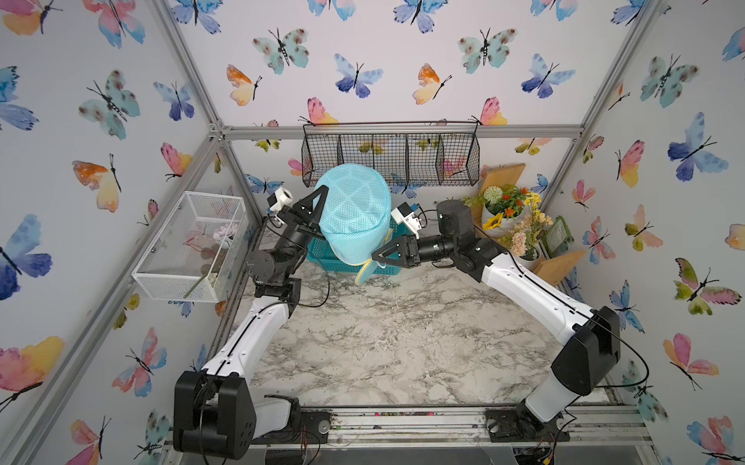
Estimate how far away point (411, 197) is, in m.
1.178
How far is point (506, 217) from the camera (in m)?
0.977
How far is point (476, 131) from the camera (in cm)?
93.4
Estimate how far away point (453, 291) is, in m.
1.017
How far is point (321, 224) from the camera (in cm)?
59.0
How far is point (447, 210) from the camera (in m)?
0.595
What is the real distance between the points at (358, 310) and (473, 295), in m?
0.399
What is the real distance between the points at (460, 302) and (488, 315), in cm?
9.6
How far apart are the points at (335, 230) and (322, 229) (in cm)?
2.8
